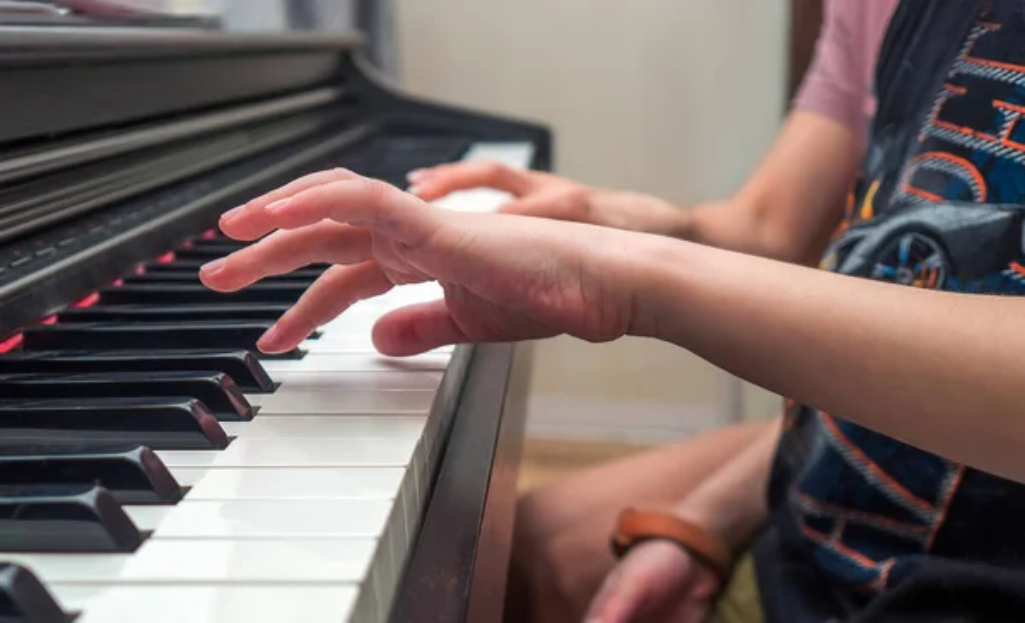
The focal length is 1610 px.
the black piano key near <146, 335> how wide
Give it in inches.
roughly 0.3 in
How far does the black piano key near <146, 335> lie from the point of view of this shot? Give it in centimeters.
roughly 54.9 cm
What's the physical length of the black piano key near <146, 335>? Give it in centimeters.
roughly 8.5 cm
